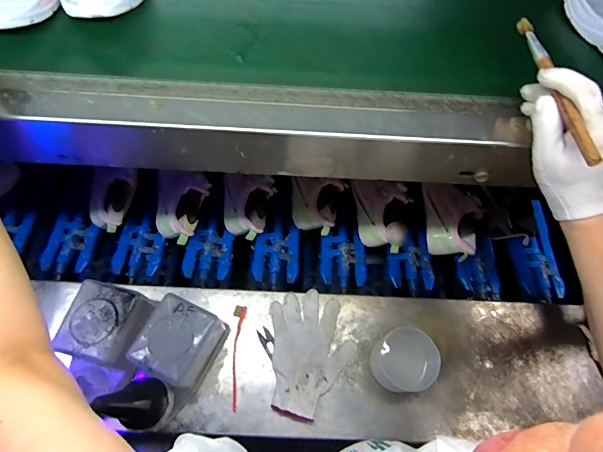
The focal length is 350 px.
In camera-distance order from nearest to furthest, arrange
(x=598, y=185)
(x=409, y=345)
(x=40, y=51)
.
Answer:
(x=598, y=185), (x=40, y=51), (x=409, y=345)

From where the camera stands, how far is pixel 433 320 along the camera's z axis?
2.156 feet

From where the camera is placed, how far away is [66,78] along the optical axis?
0.375 m

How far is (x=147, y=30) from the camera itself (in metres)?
0.423

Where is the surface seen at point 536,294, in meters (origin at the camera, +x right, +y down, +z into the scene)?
(0.482, 0.141, 0.724)

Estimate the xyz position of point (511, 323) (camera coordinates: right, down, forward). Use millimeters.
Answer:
(395, 184, 664)

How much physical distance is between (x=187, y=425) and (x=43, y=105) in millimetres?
502

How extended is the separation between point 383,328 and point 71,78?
0.590 m

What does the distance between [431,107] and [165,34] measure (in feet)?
1.044

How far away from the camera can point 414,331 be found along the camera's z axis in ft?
1.889

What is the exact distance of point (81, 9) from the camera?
1.269ft

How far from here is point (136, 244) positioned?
0.730m

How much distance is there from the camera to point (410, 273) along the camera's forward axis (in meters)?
0.737

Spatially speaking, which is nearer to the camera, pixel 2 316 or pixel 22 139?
pixel 2 316

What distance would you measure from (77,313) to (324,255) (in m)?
0.447

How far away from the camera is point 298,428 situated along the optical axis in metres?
0.576

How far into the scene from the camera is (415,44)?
0.464 m

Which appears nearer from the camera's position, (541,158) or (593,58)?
(541,158)

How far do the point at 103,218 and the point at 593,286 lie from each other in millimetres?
783

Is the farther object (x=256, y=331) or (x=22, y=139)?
(x=256, y=331)

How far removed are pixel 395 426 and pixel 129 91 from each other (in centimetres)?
62.1

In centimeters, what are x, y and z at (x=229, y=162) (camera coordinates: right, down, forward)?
(-8.1, -7.2, 40.0)

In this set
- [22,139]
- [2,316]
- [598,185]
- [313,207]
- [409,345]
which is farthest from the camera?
[313,207]
